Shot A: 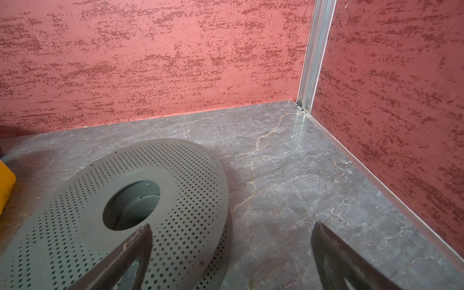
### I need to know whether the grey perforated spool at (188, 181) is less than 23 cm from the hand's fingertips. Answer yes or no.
Yes.

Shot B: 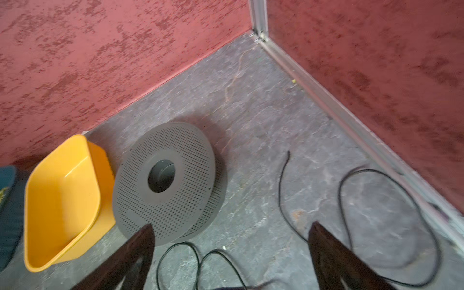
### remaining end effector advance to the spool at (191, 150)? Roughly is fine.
To be level with the spool at (191, 150), the gripper must still advance 18 cm.

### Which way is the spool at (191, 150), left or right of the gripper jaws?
Horizontally, the spool at (191, 150) is offset from the gripper to the left.

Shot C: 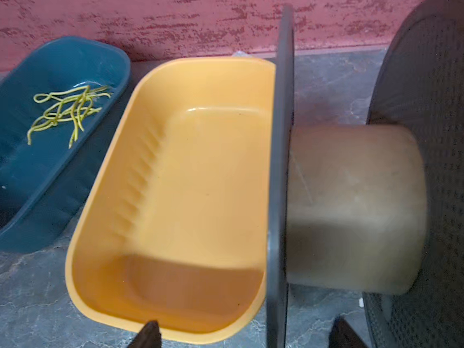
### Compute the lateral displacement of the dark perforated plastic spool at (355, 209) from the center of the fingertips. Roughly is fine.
The lateral move that lines the hand up with the dark perforated plastic spool at (355, 209) is 5 cm to the right.

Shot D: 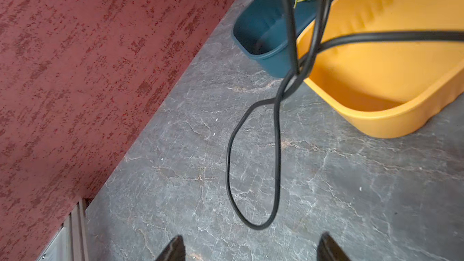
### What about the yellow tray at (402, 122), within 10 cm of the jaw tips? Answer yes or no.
No.

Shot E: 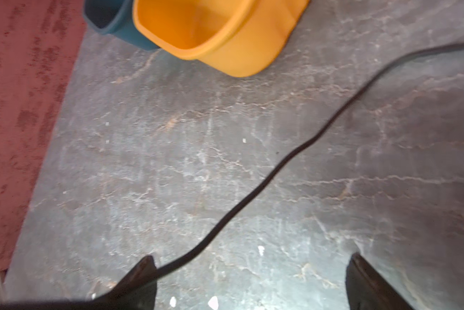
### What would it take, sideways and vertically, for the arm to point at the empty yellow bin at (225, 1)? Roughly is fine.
For a straight-on approach to the empty yellow bin at (225, 1), shift the end effector 2 cm to the left and 9 cm up.

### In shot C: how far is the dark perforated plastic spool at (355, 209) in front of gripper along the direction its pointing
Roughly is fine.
Measured along the approach axis, the fingertips are short of the dark perforated plastic spool at (355, 209) by 4 cm.

